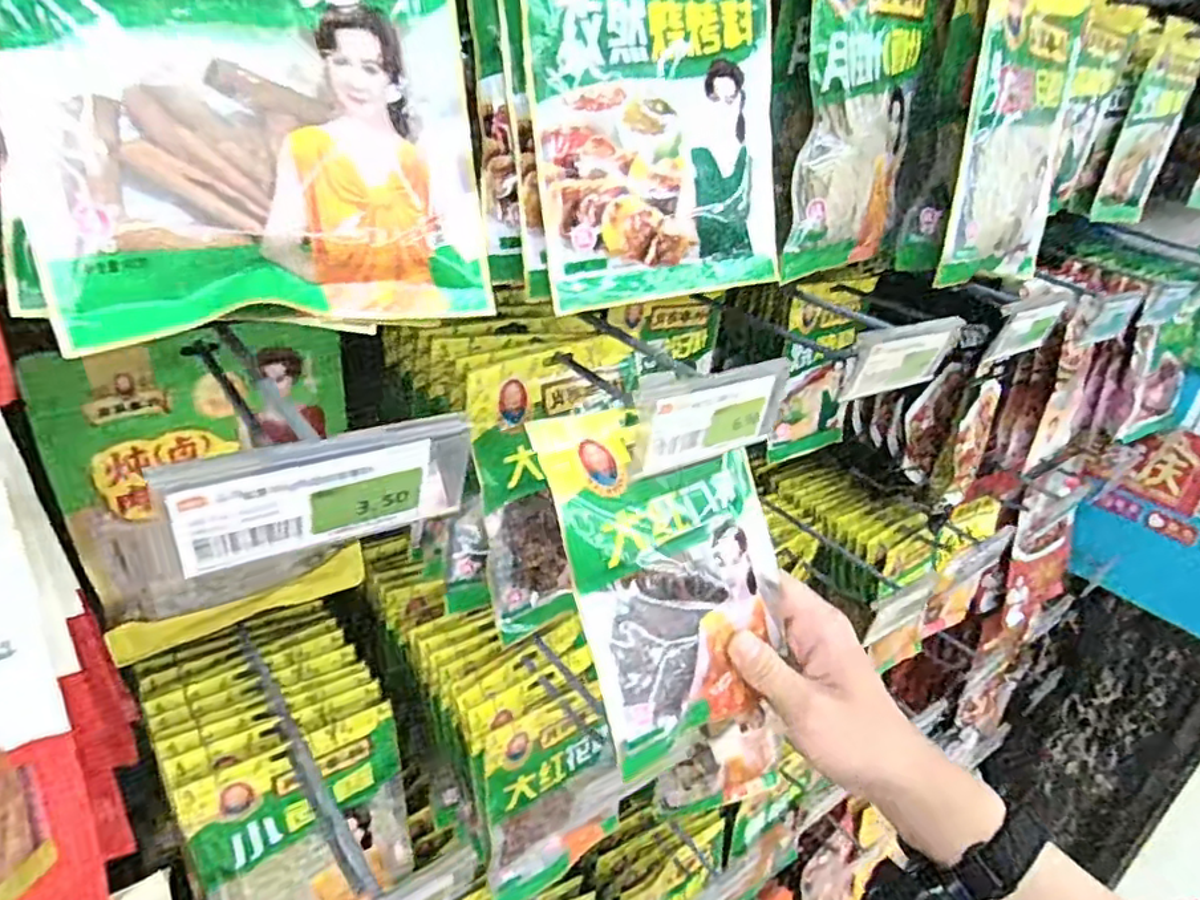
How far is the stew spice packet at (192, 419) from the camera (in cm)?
45.2
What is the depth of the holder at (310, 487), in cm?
25.8
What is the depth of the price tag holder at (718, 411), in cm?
37.5
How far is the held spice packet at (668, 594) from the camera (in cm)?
40.0
